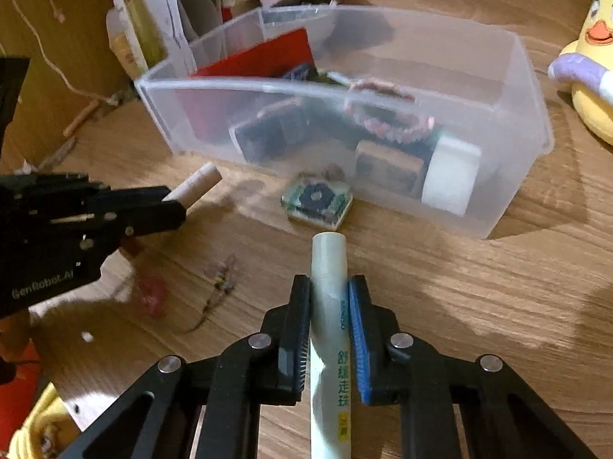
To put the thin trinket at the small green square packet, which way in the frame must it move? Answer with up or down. up
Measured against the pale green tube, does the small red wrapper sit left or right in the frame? left
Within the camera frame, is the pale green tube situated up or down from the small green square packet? down
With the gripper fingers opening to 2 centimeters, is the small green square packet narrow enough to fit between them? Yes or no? no
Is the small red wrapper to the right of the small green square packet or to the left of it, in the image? left
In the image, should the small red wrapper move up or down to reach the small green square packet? up
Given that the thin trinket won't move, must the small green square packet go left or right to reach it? left
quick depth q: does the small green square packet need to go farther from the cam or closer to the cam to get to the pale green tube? closer
